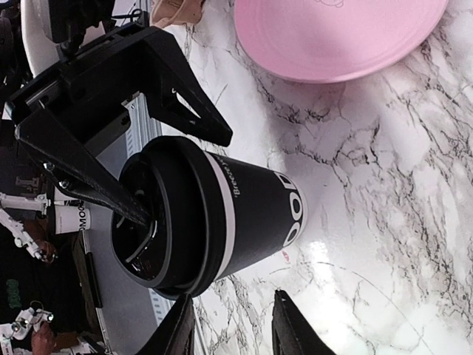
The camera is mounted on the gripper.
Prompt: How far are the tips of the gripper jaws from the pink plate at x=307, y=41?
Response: around 200 mm

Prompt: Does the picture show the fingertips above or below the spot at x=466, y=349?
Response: above

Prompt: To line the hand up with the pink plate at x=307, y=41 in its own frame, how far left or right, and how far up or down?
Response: right 65 mm, up 107 mm

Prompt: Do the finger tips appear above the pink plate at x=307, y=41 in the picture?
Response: no

